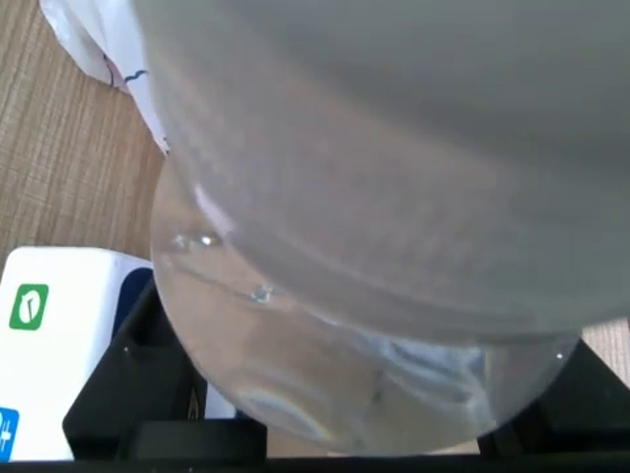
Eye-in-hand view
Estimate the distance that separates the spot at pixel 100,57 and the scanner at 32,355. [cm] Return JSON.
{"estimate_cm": 16}
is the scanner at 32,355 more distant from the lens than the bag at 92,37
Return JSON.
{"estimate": false}
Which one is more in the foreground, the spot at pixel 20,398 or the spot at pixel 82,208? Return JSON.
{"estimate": "spot at pixel 20,398"}
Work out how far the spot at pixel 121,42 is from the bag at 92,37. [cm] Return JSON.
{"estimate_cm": 2}
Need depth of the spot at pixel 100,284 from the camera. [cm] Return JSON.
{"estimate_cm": 15}
